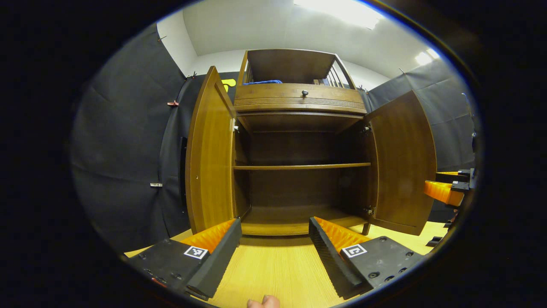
the spot at pixel 260,154 vs the dark knob seen at 304,93 nearer camera	The dark knob seen at 304,93
the spot at pixel 313,178 depth (from camera)	85.2 centimetres
sensor-to-spot at pixel 362,75 distance	115.9 centimetres
larger camera distance the spot at pixel 160,116 or the spot at pixel 181,152	The spot at pixel 160,116
the spot at pixel 360,215 depth estimate	49.6 centimetres
the spot at pixel 362,89 z-depth	106.9 centimetres
